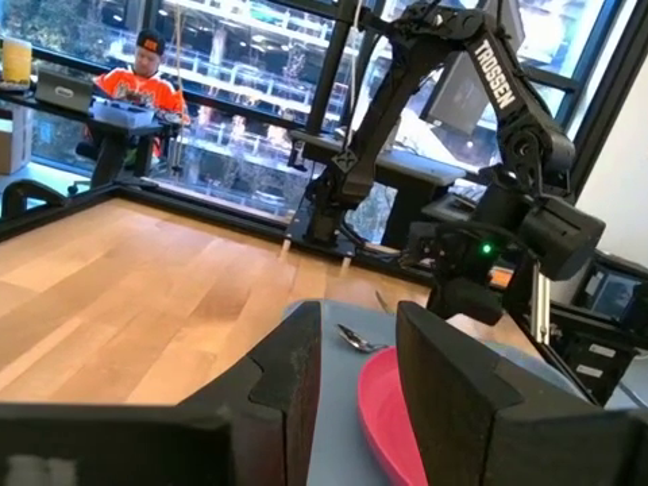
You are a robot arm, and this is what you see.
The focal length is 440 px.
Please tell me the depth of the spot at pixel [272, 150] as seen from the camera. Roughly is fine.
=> approx. 331 centimetres
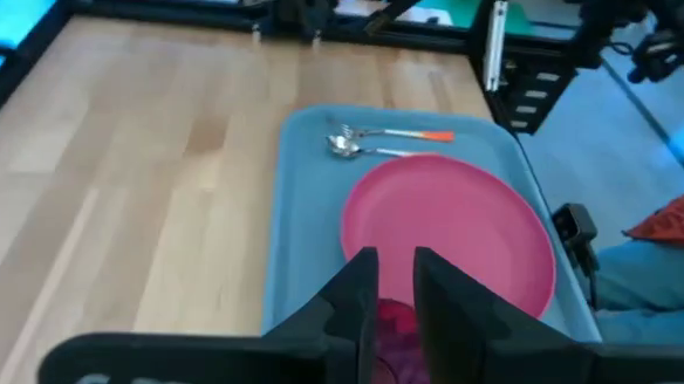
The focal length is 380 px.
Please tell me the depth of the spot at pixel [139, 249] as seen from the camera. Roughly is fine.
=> approx. 42 centimetres
